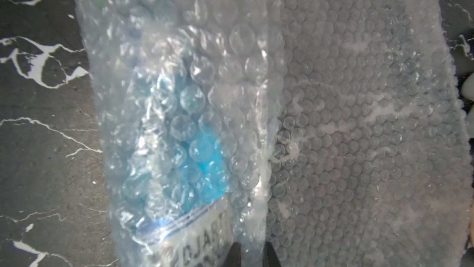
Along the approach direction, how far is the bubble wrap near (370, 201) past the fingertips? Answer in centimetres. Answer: 5.4 centimetres or so.
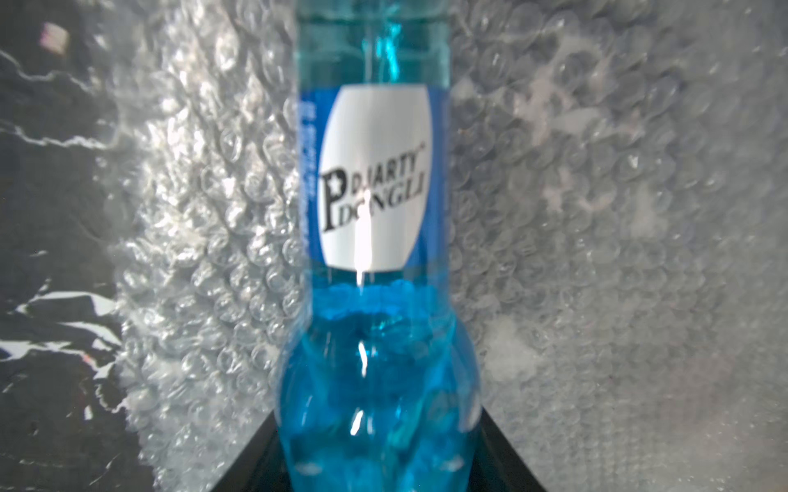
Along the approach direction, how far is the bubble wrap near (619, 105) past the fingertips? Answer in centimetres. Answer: 3.9 centimetres or so.
